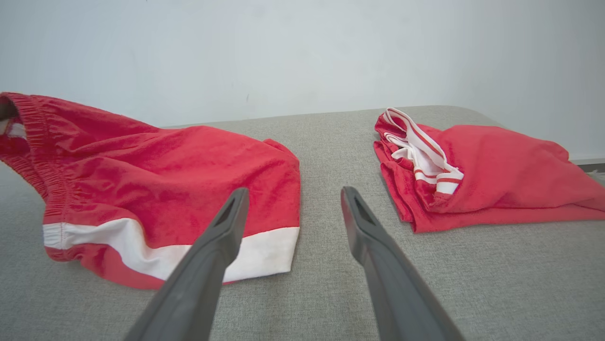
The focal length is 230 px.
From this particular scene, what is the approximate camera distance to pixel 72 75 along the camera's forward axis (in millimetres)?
579

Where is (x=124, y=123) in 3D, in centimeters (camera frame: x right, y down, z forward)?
(-19.2, -5.0, 24.6)

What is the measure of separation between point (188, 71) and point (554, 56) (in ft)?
3.097

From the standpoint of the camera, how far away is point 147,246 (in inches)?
7.26

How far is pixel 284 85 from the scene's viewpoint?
60.2 cm

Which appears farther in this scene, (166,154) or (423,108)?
(423,108)

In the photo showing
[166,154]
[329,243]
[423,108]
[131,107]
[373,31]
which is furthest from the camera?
[131,107]

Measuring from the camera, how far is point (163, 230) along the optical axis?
196mm

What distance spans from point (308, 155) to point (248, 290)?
7.01 inches

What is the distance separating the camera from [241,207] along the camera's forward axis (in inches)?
3.80

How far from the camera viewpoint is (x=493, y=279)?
167 millimetres

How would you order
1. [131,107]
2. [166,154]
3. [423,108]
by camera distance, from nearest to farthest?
[166,154]
[423,108]
[131,107]

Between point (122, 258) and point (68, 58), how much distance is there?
685 mm

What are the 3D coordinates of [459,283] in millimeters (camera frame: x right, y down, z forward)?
(116, 84, 167)

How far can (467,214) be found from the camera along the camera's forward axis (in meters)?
0.201

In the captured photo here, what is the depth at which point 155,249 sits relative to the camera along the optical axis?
0.185 meters

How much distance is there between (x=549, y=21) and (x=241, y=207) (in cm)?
84.5

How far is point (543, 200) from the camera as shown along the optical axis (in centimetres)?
20.2

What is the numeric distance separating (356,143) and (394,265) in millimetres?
271

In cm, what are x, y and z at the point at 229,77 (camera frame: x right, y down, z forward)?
(-18.6, -23.5, 59.0)

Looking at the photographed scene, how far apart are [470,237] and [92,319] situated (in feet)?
1.010

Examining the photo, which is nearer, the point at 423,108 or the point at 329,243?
the point at 329,243

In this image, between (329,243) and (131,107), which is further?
(131,107)
